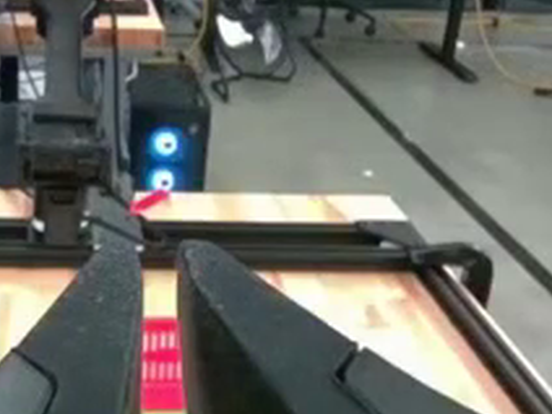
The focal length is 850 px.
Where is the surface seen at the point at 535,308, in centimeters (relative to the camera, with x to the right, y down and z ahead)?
(70.1, 27.9, 261.0)

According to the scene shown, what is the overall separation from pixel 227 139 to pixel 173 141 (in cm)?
106.0

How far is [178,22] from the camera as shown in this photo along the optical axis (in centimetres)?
373.3

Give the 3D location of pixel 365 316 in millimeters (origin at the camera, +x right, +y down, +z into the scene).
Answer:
(77, 99, 826)

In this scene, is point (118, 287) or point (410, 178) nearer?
point (118, 287)

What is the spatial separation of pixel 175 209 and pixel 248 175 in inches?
86.70

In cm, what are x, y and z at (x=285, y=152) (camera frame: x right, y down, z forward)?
(2.1, -21.4, 338.2)

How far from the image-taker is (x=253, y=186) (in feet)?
10.127

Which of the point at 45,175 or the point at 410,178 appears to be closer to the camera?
the point at 45,175

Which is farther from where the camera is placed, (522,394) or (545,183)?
(545,183)

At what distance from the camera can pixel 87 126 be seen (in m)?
0.798

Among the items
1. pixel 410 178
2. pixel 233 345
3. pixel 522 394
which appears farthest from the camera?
pixel 410 178

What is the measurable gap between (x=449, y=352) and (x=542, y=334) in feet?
5.905

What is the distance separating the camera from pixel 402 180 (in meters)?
3.267

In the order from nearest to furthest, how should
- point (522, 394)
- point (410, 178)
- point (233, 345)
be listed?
point (233, 345) → point (522, 394) → point (410, 178)

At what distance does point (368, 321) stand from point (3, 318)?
0.332 m

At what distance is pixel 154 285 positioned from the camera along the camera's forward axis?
0.826 meters

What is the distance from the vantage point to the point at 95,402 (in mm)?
66

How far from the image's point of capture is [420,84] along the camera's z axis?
4.281 meters

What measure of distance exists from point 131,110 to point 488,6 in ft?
11.026

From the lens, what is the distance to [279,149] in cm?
340.2

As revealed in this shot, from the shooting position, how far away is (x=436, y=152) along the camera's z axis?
3.561 m

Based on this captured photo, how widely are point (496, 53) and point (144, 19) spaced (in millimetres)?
3382
